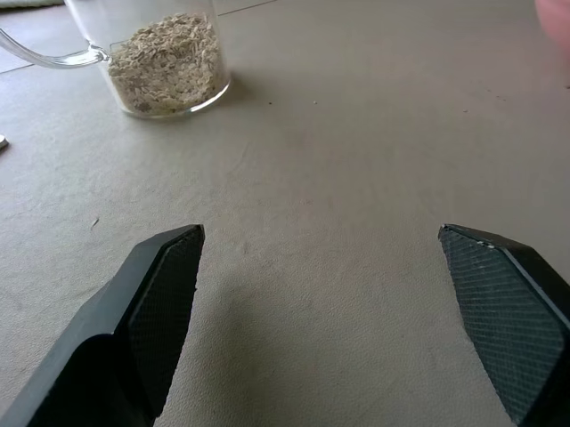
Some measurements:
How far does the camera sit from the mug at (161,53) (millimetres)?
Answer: 164 mm
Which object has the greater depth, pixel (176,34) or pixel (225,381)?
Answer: pixel (176,34)
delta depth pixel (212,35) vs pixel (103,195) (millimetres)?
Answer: 37 mm
